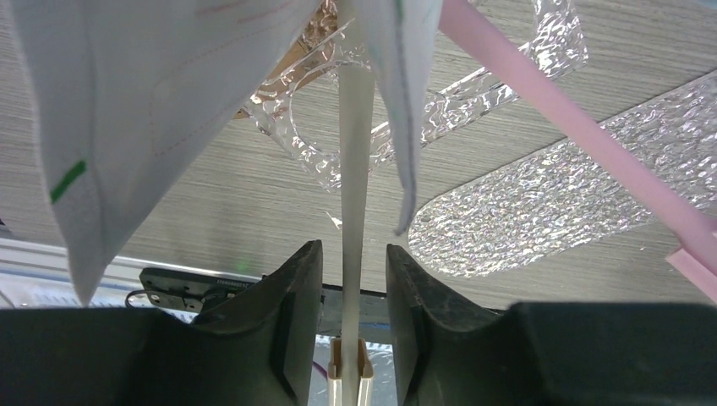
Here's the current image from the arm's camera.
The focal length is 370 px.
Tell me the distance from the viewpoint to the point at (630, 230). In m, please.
About 0.303 m
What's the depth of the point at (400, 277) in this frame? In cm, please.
About 10.3 cm
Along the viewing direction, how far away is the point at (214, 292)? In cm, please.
About 39.5 cm
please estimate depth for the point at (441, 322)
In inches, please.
About 2.6 in
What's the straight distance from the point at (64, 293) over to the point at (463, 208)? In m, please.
About 0.471 m
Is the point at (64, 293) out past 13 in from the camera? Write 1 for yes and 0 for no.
1
